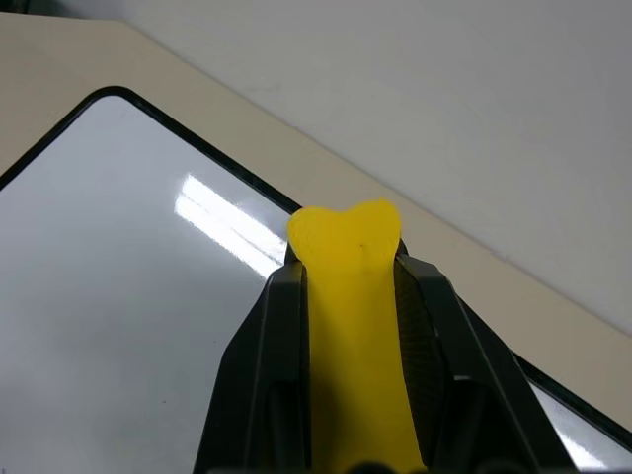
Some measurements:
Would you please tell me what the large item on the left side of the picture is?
It is a glossy white panel with a rounded corner, which looks like a whiteboard.
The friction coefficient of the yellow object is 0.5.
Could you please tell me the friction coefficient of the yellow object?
The friction coefficient of the yellow object is 0.5.
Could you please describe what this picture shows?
A black gripper holds a yellow object with a two-lobed end above a glossy white, black-edged panel on a cream-coloured surface.
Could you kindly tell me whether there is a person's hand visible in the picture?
No, there is no person's hand visible.
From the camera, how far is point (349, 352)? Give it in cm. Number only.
9.2
